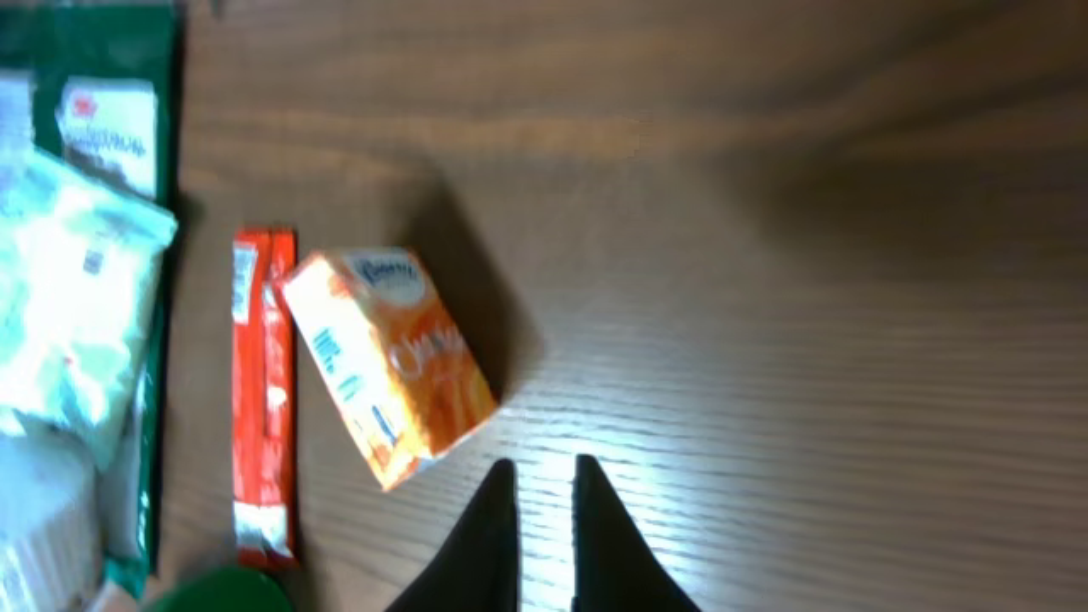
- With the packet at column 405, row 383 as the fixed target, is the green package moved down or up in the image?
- Down.
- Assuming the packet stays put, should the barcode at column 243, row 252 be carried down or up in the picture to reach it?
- Down.
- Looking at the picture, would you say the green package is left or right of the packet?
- Left.
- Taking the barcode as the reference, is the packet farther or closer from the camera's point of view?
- Closer.
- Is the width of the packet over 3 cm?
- Yes.
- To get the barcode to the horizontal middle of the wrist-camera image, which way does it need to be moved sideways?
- Right.
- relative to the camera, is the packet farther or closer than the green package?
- Closer.
